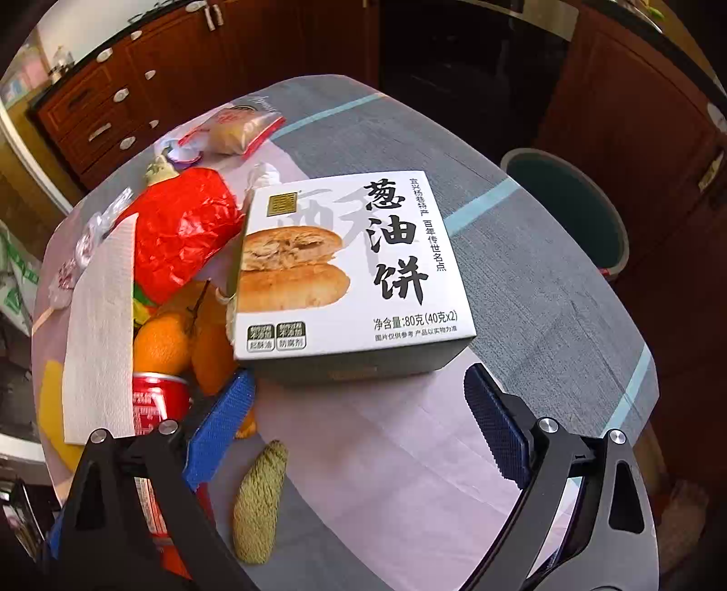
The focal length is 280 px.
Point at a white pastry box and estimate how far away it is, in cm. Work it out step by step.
Location: (354, 268)
Endpoints: (235, 291), (457, 264)
Size in pixels = √((457 - 235)² + (291 - 264)²) = 224 px
Physical size ≈ 9.7 cm
Distance from the camera = focal length × physical size / size in pixels = 280 × 9.7 / 224 = 12.1 cm
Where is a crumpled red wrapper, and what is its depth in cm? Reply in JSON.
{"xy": [181, 227], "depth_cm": 13.6}
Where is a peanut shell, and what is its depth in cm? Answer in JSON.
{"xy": [259, 500], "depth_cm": 11.3}
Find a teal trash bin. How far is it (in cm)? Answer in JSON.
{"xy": [568, 209], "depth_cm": 38.0}
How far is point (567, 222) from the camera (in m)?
0.396
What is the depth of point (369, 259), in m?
0.118
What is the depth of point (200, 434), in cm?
6.4
